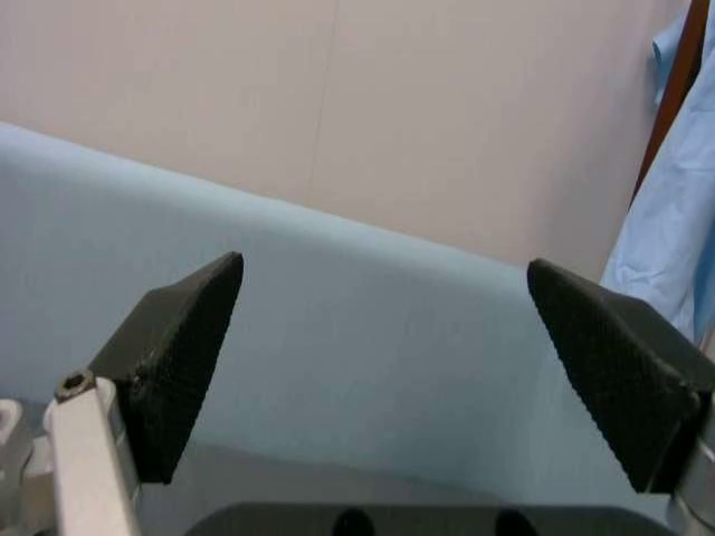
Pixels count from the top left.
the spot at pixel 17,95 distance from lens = 68.6 centimetres.
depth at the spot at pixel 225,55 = 72.0 centimetres.
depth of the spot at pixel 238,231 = 67.6 centimetres.
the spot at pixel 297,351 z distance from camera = 72.9 centimetres.
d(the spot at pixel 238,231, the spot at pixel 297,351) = 21.1 centimetres.
